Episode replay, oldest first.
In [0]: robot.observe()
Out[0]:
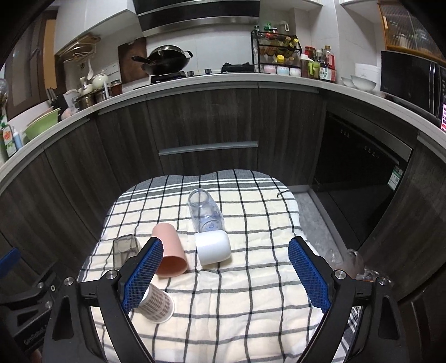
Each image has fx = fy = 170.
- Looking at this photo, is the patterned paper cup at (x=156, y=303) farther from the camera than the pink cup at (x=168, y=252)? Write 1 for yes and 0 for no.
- 0
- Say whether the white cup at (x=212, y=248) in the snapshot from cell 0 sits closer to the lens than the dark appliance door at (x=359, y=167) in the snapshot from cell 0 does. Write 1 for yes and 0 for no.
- 1
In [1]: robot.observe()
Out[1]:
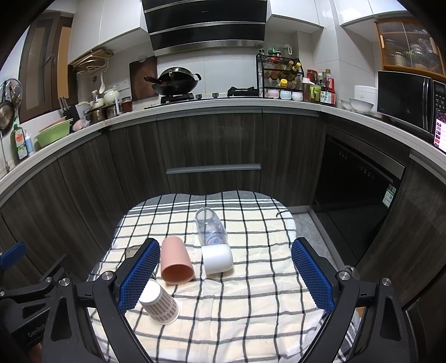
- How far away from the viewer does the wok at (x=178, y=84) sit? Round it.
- 36 inches
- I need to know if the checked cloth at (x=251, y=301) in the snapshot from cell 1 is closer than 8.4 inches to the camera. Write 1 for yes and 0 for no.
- 0
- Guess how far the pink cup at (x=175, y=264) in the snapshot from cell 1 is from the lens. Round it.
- 13 inches
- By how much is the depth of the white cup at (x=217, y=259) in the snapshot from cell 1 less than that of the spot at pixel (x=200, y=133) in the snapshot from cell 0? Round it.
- 22 inches
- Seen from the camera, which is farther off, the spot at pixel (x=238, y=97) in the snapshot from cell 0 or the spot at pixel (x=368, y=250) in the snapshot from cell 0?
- The spot at pixel (x=238, y=97) in the snapshot from cell 0
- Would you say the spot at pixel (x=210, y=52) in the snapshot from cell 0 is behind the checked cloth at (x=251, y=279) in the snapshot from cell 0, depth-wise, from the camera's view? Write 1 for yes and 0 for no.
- 1
